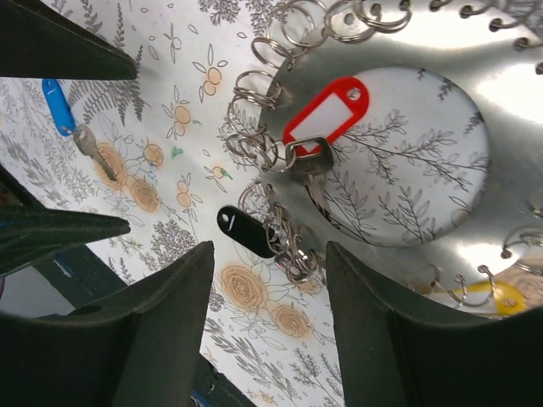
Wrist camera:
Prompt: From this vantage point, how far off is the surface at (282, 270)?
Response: Estimated at 8.6 in.

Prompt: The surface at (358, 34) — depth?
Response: 5.7 in or so.

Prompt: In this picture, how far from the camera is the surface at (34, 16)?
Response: It's about 5.7 in away.

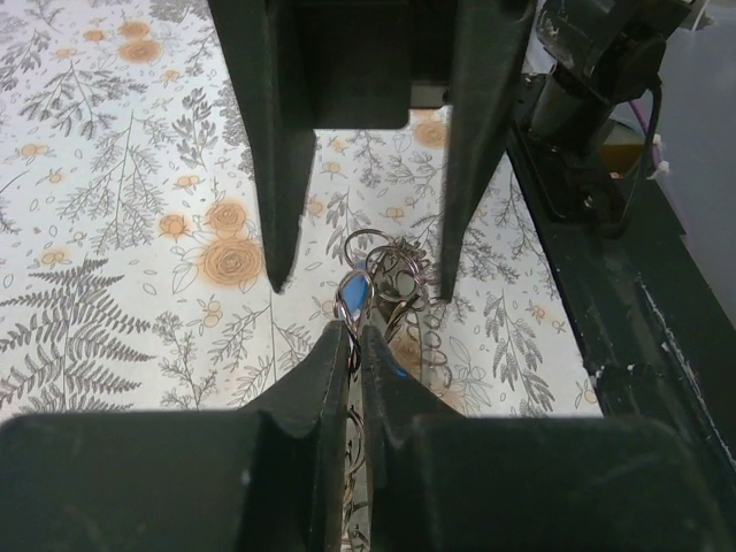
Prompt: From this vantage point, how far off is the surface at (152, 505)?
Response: Estimated at 1.1 in.

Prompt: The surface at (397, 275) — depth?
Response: 7.1 in or so.

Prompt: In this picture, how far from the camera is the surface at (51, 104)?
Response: It's about 15.4 in away.

